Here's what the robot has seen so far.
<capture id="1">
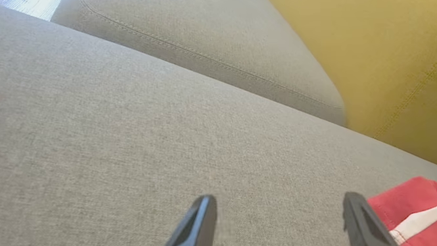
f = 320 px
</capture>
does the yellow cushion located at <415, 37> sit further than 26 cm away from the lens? yes
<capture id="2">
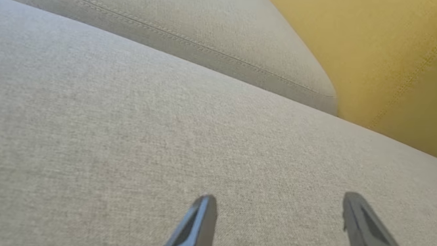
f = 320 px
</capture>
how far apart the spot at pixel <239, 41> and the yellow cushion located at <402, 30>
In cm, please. 32.2
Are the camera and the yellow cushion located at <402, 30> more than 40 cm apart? yes
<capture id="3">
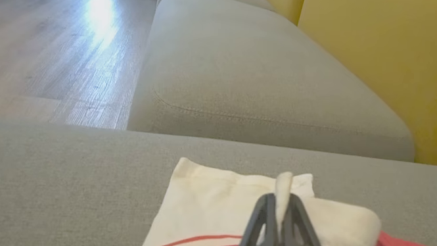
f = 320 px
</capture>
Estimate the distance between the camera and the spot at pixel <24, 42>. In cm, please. 159.4
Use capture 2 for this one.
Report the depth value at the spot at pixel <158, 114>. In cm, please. 22.1
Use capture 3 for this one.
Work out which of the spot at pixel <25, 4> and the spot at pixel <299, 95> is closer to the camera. spot at pixel <299, 95>
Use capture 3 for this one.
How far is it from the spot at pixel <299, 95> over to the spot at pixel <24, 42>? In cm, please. 141.6
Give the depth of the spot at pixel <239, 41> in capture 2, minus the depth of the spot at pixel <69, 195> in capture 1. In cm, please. 37.9
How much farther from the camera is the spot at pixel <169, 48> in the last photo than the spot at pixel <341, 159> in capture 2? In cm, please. 45.7
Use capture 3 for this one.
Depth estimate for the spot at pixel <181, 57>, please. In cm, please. 68.5
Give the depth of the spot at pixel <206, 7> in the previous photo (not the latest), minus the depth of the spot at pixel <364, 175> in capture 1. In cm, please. 24.9
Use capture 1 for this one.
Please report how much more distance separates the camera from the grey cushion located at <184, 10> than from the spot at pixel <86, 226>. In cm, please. 44.6
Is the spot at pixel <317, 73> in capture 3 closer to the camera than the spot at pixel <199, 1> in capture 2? no
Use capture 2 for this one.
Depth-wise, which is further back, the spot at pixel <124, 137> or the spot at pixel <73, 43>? spot at pixel <73, 43>
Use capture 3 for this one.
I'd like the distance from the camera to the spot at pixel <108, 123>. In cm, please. 110.6
